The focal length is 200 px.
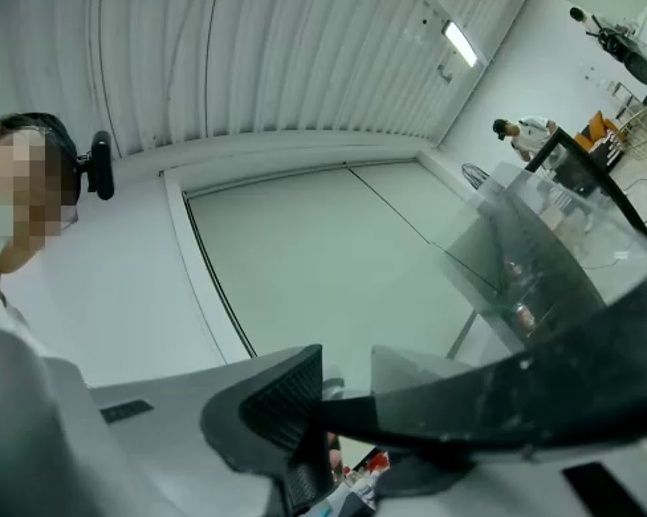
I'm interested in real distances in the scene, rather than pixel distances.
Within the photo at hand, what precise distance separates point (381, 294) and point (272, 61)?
194.3cm

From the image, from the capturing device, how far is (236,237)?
1.287 m

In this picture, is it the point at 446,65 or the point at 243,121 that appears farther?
the point at 446,65

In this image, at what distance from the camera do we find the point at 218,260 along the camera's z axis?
3.829 ft

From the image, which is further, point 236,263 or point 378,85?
point 378,85

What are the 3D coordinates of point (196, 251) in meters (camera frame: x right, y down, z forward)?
(-0.644, -0.029, 0.956)

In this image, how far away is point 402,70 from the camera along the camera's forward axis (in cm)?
171.8

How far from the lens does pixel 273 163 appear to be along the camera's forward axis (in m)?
1.669

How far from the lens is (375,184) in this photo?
2098 millimetres

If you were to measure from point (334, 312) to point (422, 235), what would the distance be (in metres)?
1.196

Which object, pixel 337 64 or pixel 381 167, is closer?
pixel 337 64

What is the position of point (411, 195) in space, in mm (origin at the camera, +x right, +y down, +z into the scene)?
(1053, -757, 2186)

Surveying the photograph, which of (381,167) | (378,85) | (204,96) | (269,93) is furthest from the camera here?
(381,167)

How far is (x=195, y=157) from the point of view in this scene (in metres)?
1.295

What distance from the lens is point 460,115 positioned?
8.760ft

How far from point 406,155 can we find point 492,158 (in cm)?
167.7

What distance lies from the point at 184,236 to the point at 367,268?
1140 millimetres

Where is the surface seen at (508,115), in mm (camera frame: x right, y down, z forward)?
(3016, -2366, 2004)

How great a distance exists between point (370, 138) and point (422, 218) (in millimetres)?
1295

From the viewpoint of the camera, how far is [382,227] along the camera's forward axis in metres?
1.686

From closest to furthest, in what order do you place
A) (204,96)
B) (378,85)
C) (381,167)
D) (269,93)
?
(204,96)
(269,93)
(378,85)
(381,167)

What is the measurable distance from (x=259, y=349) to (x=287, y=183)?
135.0 cm

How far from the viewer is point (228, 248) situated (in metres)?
1.229
